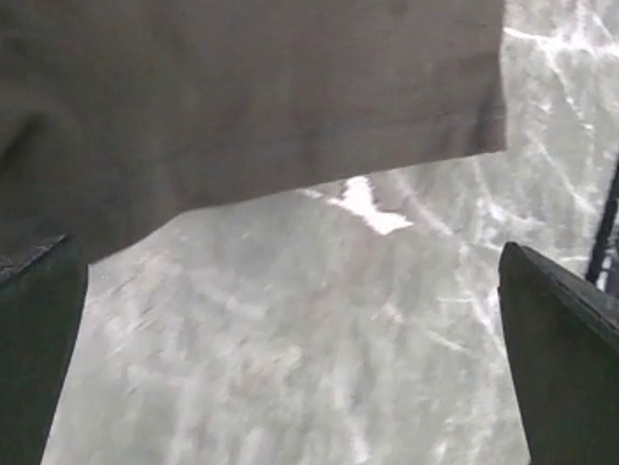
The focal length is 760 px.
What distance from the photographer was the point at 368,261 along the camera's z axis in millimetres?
269

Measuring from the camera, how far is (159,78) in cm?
21.8

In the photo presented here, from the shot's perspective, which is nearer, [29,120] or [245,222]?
[29,120]

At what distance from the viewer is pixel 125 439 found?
0.23 meters

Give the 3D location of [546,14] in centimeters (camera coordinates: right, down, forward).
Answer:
(9.3, -8.6, 29.2)

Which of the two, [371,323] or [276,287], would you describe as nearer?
[276,287]

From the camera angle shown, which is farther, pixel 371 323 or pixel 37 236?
pixel 371 323

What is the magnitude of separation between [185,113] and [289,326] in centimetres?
8.0

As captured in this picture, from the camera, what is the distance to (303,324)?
0.26m

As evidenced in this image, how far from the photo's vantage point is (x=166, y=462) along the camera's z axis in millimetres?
243

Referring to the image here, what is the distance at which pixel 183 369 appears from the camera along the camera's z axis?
0.24 meters

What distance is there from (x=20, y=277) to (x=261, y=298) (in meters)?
0.13

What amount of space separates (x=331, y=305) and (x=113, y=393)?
0.08m

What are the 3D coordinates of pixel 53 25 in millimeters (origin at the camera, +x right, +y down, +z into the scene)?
(-69, -56, 200)

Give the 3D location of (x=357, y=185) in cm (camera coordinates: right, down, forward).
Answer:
(1.7, -1.6, 26.1)

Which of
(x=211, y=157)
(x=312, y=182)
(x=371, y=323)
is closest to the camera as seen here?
(x=211, y=157)

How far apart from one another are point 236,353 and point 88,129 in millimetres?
86

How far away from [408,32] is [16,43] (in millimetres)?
130

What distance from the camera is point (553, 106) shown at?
303 mm

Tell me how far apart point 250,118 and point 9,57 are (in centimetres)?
7.3

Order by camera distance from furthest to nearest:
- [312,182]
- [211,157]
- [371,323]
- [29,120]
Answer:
1. [371,323]
2. [312,182]
3. [211,157]
4. [29,120]

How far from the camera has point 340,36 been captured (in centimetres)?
24.6

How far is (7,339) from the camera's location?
116 mm
